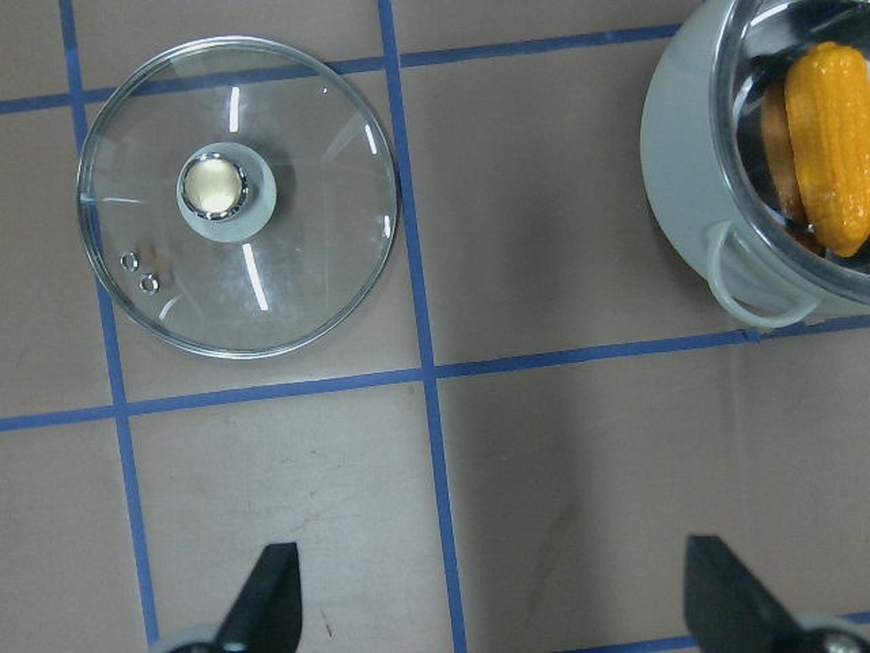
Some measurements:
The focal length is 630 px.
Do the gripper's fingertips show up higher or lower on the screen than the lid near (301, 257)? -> lower
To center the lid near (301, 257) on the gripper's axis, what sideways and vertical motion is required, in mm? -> left: 117 mm and up: 77 mm
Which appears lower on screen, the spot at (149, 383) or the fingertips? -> the fingertips
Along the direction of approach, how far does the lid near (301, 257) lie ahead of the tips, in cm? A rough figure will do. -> ~33 cm
